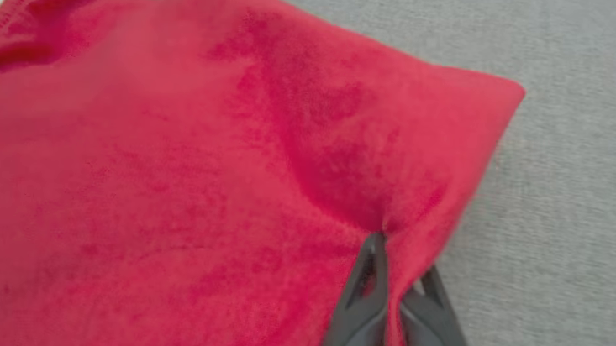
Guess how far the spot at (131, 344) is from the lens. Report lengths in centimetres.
11.1 cm

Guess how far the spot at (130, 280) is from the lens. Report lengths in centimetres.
12.7 cm

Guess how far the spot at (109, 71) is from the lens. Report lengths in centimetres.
16.8 cm

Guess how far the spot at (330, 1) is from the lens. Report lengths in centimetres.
23.3 cm

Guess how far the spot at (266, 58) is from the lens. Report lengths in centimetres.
15.4 cm

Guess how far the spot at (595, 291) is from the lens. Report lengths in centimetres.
11.9 cm

